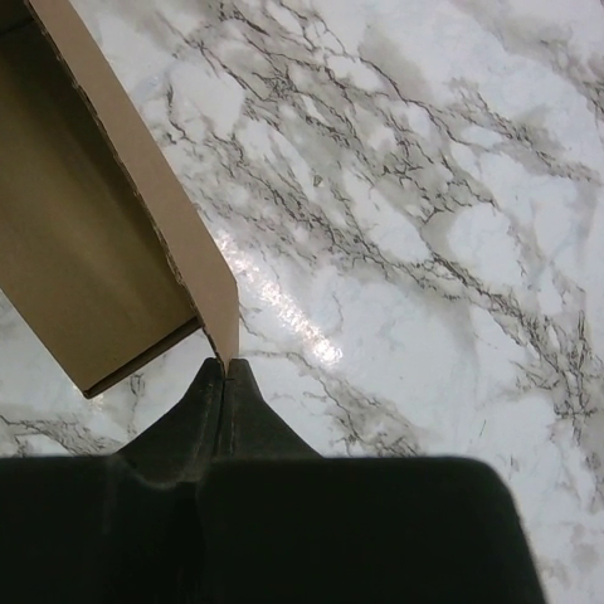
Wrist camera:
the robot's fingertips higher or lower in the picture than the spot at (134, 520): higher
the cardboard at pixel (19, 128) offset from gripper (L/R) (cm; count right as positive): -6
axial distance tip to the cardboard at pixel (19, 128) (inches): 2
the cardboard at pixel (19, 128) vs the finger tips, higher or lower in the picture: higher
